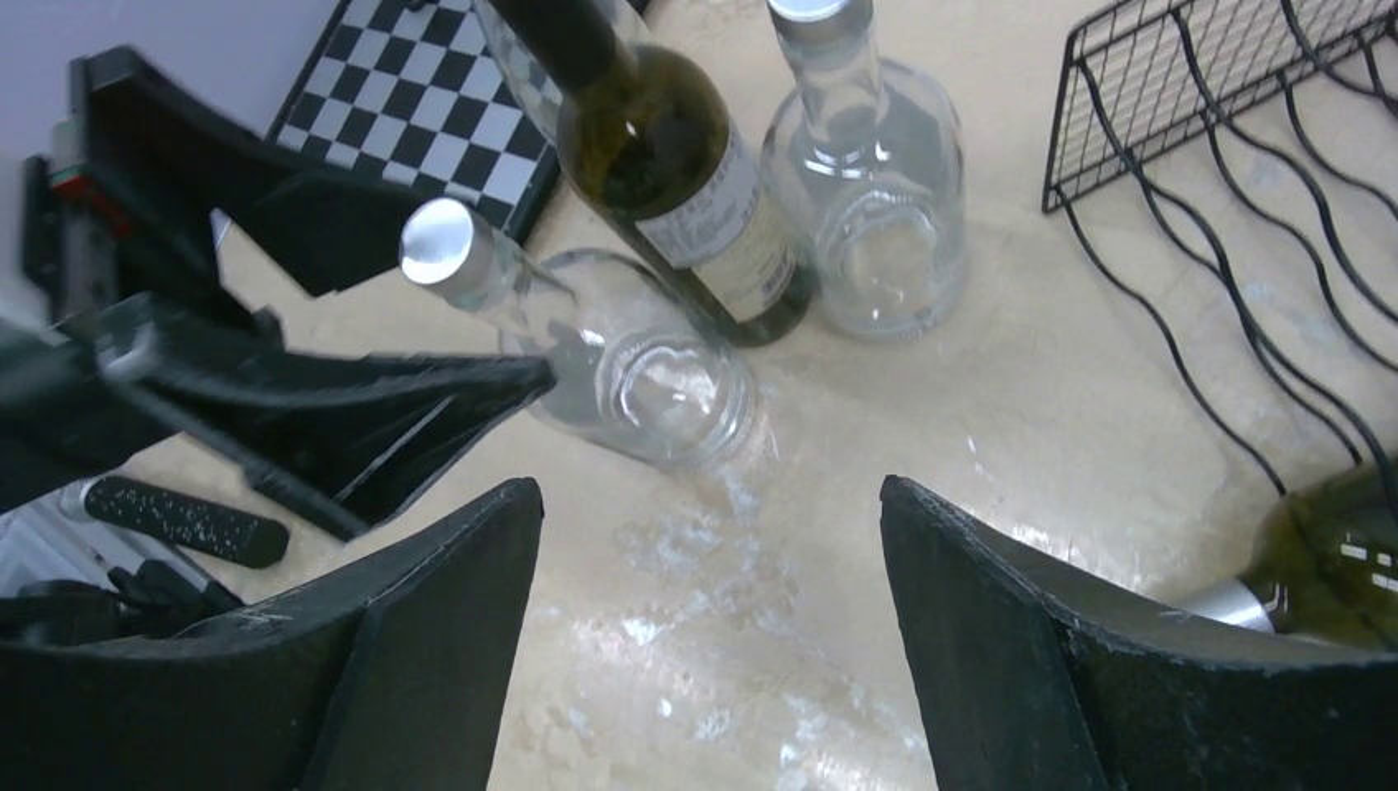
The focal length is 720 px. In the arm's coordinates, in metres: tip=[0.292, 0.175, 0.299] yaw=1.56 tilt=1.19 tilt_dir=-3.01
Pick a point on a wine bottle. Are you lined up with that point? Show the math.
Wine bottle: at (1313, 592)
Where the gripper would land if it went straight down: (882, 616)
Error right in the picture ≈ 0.181 m
Error up in the picture ≈ 0.000 m
Picture right, in the arm's axes = (cos(yaw), sin(yaw)) = (cos(1.56), sin(1.56)) = (0.011, 1.000)
Picture up, in the arm's axes = (-sin(yaw), cos(yaw)) = (-1.000, 0.011)
Move = error right × picture right + error up × picture up = 0.181 × (0.011, 1.000) + 0.000 × (-1.000, 0.011) = (0.002, 0.181) m
New position = tip + move = (0.292, 0.175) + (0.002, 0.181) = (0.294, 0.356) m
Distance to move = √(0.002² + 0.181²) = 0.181 m
Lined up (within 0.02 m)? 0.181 ≥ 0.02, so no
